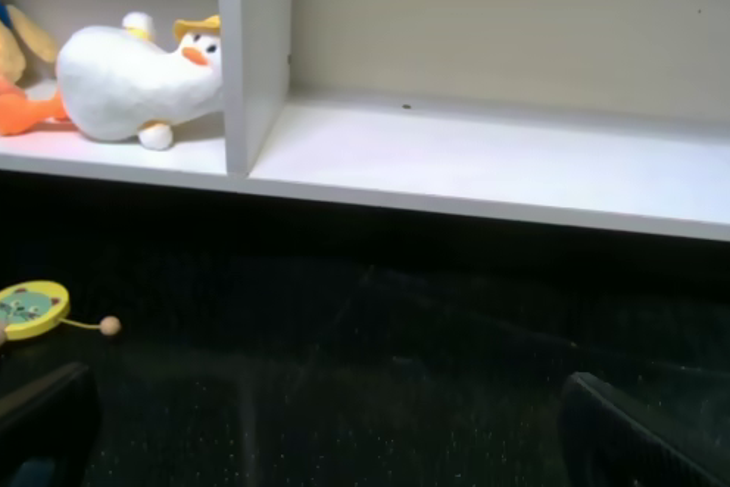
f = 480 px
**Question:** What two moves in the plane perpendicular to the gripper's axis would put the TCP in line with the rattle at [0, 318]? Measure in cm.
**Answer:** left 20.8 centimeters / down 11.7 centimeters

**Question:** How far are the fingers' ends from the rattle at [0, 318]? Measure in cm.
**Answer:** about 28.7 centimeters

